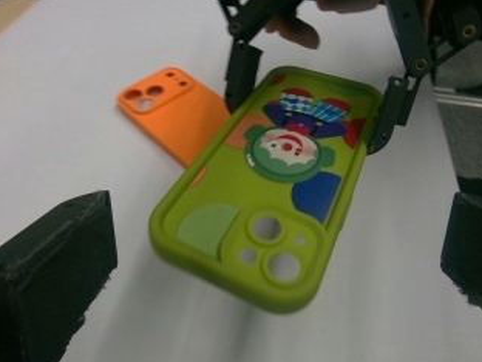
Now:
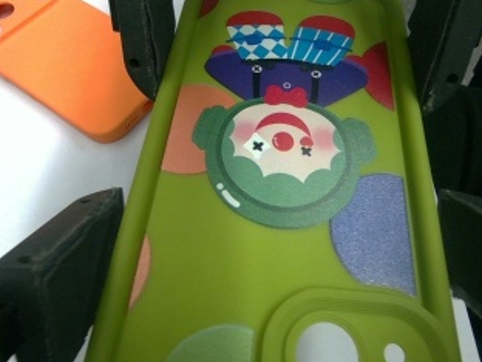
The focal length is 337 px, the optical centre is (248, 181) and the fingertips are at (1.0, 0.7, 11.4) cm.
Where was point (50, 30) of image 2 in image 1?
[186, 107]
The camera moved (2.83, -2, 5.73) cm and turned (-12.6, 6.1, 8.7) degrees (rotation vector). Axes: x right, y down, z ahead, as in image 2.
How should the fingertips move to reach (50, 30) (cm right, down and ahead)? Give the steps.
In image 1: (186, 107)
Lens distortion: small
With the camera's turn undone = (186, 107) rotated by (12.6, -6.1, -8.7) degrees = (124, 35)
Disparity in x = 124 - 50 = 74 px
Pixels from centre = 124 - 248 = -124 px
Depth = (focal length × move right - pixels from centre × move ahead) / disparity = (337 × 2.83 - (-124) × 5.73) / 74 = (953.71 - (-710.52)) / 74 = 1664.23 / 74 = 22.5 cm
Right of the camera ≈ -13.5 cm
Down from the camera ≈ -10.2 cm
From the fingertips = (right, down, depth) - fingertips = (-13.5, -10.2, 22.5) - (1.0, 0.7, 11.4) = (-14.5, -10.9, 11.1) cm
Between the fingers? no
